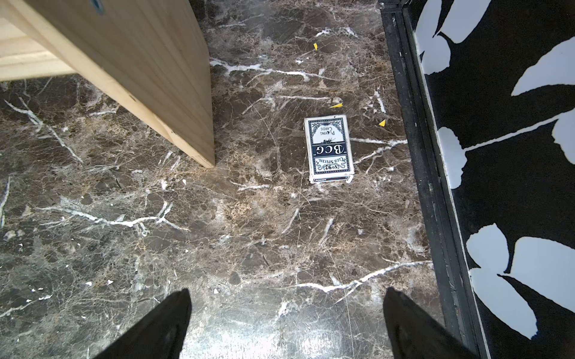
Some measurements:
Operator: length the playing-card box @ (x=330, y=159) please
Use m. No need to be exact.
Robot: Looks like 0.09 metres.
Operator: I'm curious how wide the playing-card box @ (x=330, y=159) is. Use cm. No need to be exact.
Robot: Close to 6 centimetres.
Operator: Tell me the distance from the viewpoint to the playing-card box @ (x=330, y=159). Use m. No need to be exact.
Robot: Looks like 0.30 metres.
